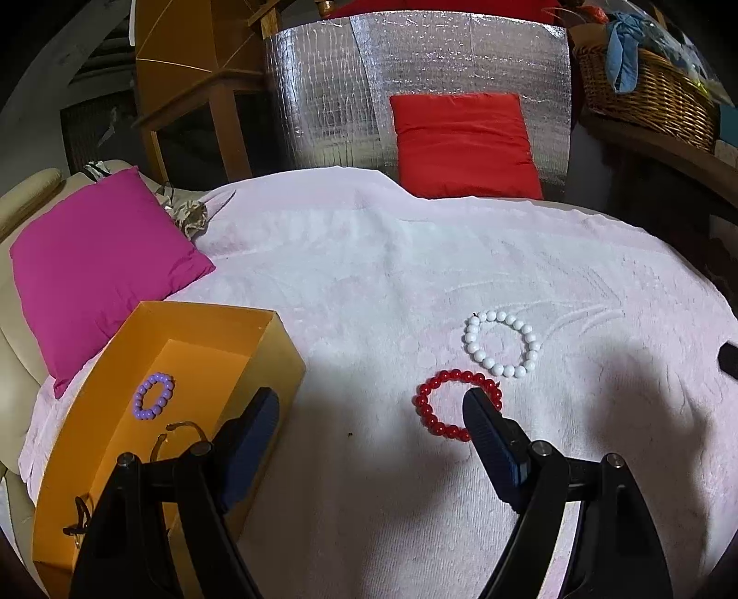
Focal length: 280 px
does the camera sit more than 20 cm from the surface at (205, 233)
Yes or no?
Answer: Yes
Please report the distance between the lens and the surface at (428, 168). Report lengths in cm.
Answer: Roughly 64.6 cm
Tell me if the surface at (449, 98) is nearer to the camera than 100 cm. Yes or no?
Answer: Yes
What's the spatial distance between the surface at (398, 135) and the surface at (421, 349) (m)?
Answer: Roughly 0.732 m
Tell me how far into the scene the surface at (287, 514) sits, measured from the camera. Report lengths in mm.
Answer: Roughly 142 mm
